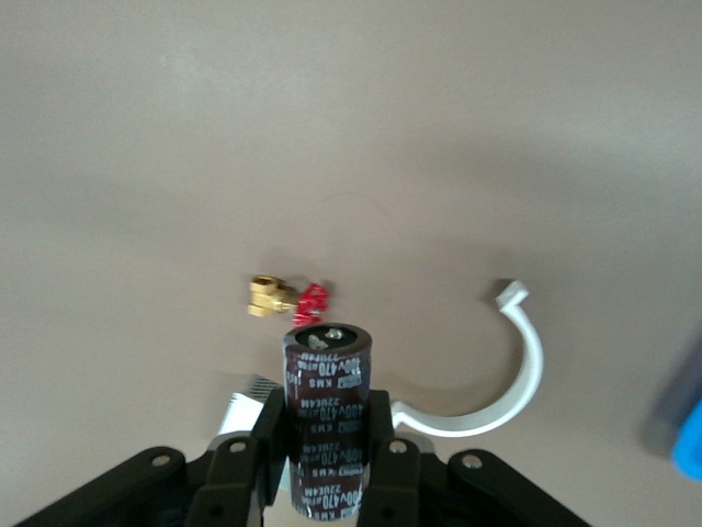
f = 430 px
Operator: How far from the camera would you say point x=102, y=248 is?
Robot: 42.7 cm
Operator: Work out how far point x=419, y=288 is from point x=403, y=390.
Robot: 11.8 cm
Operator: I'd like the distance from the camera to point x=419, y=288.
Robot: 41.3 cm
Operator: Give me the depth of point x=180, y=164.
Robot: 39.3 cm
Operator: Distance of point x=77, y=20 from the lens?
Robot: 36.0 cm
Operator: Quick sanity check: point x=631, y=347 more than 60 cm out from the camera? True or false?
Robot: False
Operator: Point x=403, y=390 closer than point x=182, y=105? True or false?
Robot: False
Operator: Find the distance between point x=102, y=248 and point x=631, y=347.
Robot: 53.6 cm
